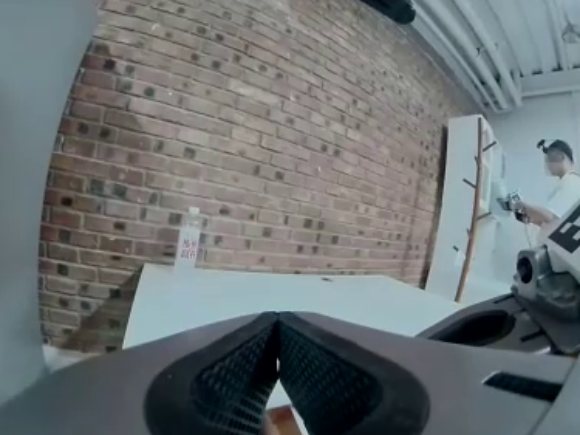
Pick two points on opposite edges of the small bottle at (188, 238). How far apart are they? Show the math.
Physical span ≈ 19.3 cm
Opposite edges: (184, 268), (194, 207)
Apparent span = sqrt((194 - 184)^2 + (268 - 207)^2) = 62 px
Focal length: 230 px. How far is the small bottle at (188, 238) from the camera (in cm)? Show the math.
Depth = focal length * physical span / apparent span = 230 * 19.3 / 62 = 71.6 cm
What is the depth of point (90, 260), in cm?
64.6
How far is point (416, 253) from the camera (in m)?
1.449
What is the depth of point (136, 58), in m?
0.659
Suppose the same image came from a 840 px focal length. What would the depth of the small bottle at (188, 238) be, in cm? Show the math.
Depth = focal length * physical span / apparent span = 840 * 19.3 / 62 = 261.5 cm
